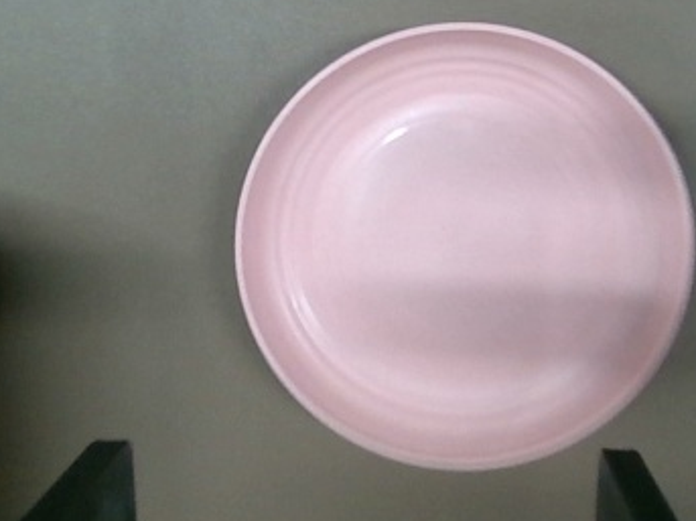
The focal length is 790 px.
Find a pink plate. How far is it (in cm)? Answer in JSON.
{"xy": [465, 250], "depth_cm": 36.5}
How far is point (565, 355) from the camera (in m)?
0.37
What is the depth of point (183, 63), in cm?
35.4
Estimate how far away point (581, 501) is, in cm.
38.3
